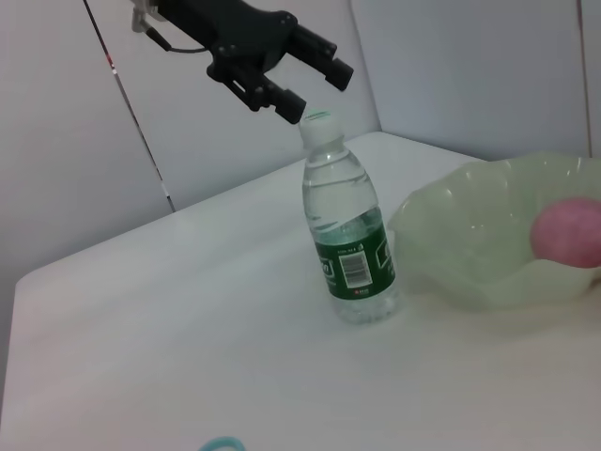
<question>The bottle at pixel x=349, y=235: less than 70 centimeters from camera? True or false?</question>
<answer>true</answer>
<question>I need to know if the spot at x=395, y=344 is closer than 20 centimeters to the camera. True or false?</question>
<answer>false</answer>
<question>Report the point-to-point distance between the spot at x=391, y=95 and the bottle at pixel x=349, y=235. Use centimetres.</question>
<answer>That's roughly 48.7 centimeters.</answer>
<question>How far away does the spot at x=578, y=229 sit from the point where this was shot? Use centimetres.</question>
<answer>Estimated at 43.4 centimeters.</answer>
